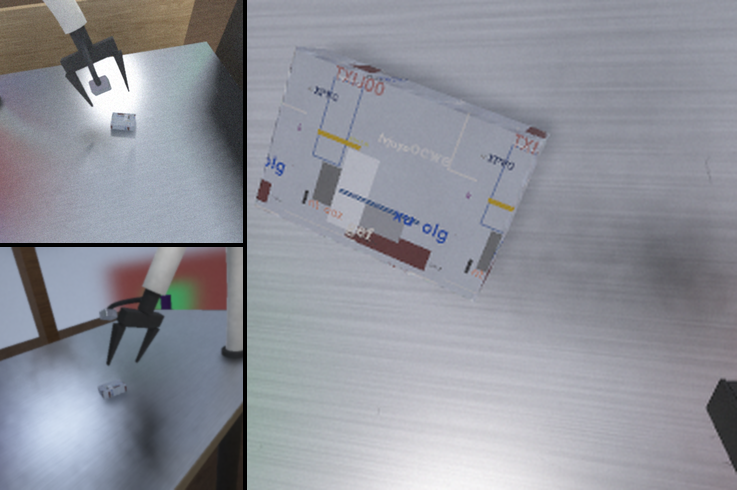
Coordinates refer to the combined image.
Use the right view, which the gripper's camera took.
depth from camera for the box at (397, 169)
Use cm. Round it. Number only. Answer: 19
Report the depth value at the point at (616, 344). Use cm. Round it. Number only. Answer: 22
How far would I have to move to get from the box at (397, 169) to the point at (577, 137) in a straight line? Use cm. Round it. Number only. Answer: 5
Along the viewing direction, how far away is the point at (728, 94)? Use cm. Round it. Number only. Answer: 20
